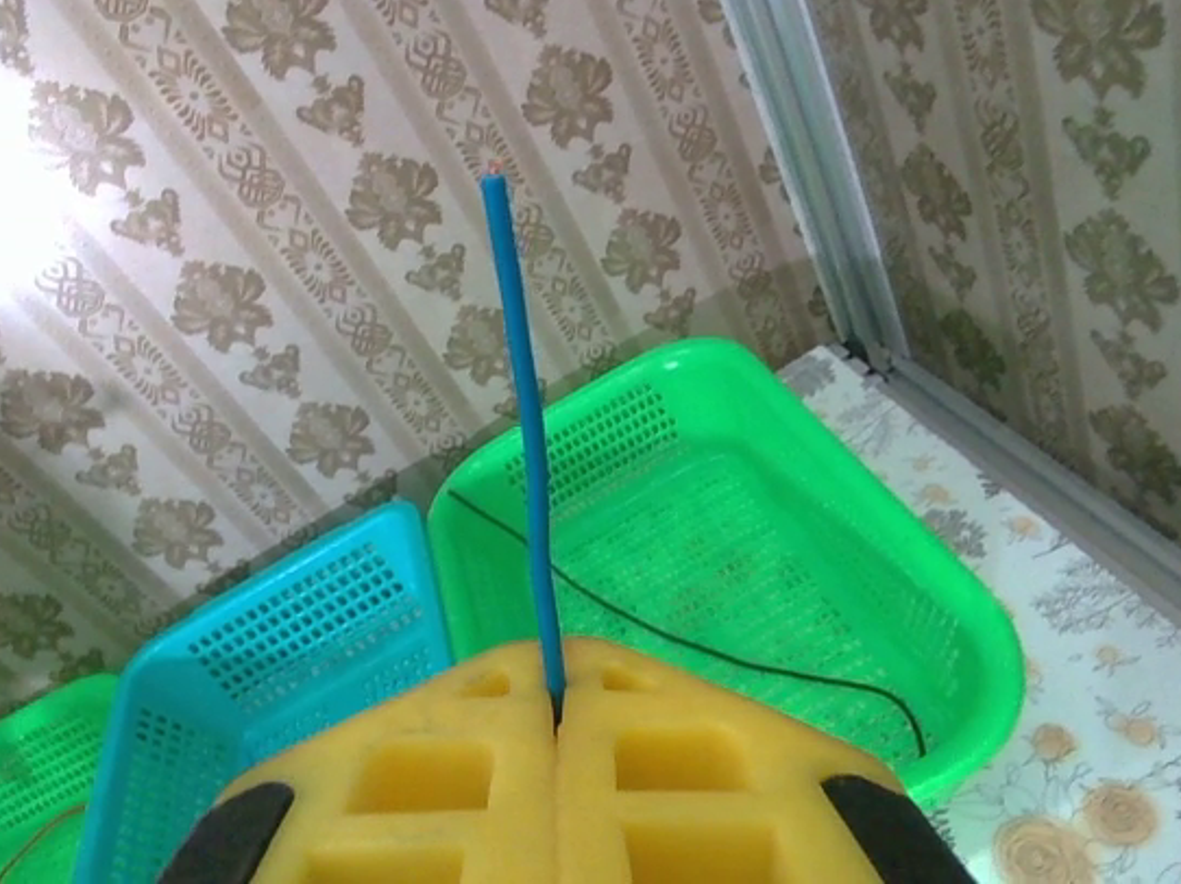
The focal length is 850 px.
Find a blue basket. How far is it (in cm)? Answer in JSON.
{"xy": [336, 628], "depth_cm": 67.4}
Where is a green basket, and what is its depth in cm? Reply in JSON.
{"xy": [720, 525], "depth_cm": 62.0}
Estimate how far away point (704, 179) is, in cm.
64.9
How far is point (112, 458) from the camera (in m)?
0.618
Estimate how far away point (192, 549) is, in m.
0.670
